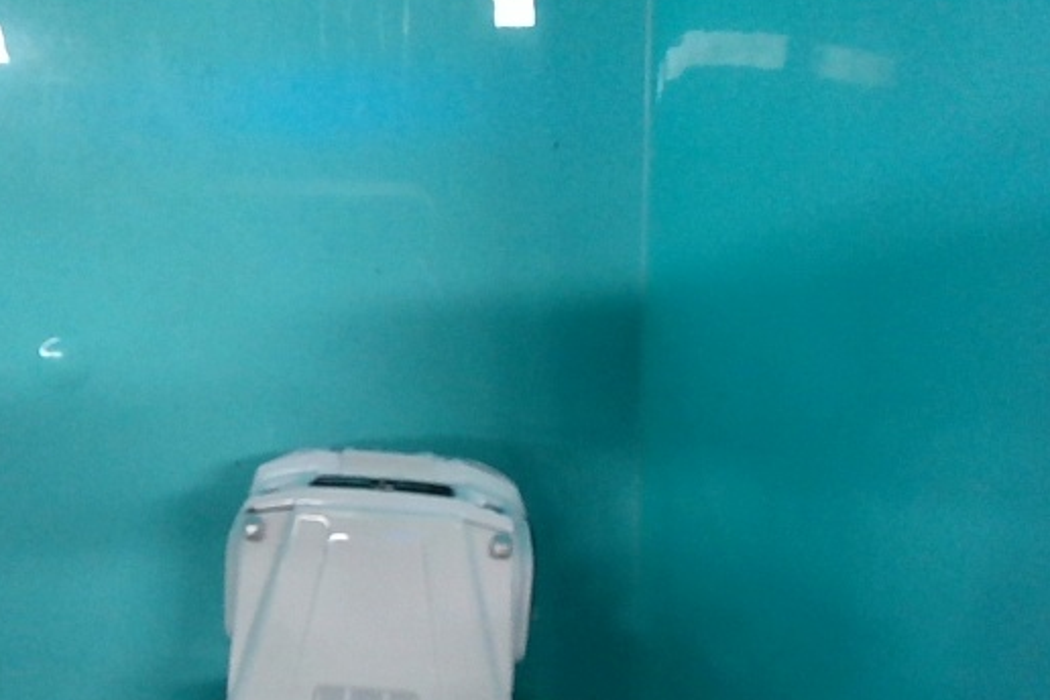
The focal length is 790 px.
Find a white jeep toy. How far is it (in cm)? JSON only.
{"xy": [377, 564], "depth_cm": 12.3}
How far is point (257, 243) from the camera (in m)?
0.144
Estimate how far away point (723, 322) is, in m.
0.135
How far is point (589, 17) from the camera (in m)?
0.143
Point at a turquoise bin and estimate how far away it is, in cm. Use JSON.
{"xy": [707, 253], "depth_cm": 13.7}
